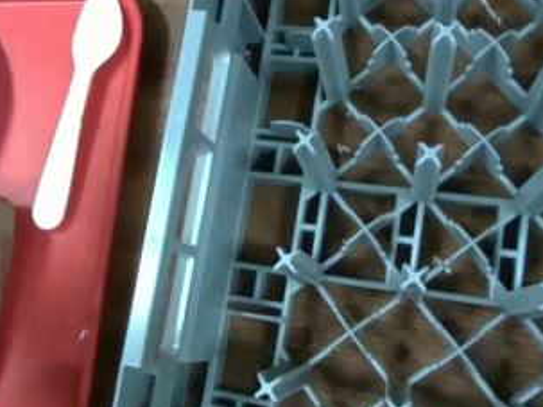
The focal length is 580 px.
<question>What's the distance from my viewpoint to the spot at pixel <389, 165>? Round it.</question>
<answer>It's about 0.32 m away.</answer>
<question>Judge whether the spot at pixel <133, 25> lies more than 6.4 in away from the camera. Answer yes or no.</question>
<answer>Yes</answer>
